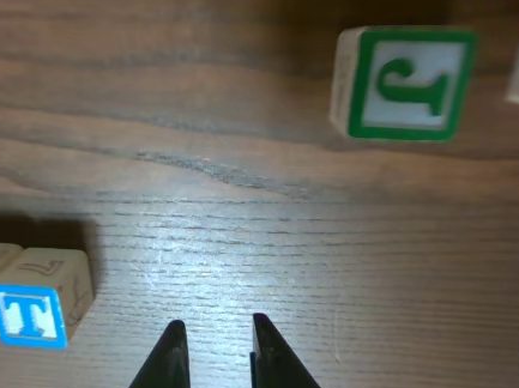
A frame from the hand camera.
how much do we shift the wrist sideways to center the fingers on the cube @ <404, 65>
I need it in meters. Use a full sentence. The off-center distance of the cube @ <404, 65> from the gripper centerline is 0.054 meters to the right.
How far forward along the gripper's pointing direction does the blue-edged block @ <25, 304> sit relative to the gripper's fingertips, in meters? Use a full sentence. Measured along the approach axis, the fingertips are short of the blue-edged block @ <25, 304> by 0.052 meters.
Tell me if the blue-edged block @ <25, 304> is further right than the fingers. no
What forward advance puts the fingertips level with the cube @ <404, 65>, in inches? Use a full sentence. Projected onto the approach axis, the distance from the fingertips to the cube @ <404, 65> comes to 1.6 inches.
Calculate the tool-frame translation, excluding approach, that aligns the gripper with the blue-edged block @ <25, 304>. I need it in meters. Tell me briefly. Go 0.073 meters to the left and 0.029 meters down.
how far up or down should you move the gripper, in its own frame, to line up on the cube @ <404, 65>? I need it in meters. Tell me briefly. The gripper should go 0.062 meters up.
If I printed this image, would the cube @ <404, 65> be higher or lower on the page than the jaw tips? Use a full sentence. In the image, the cube @ <404, 65> appears higher than the jaw tips.
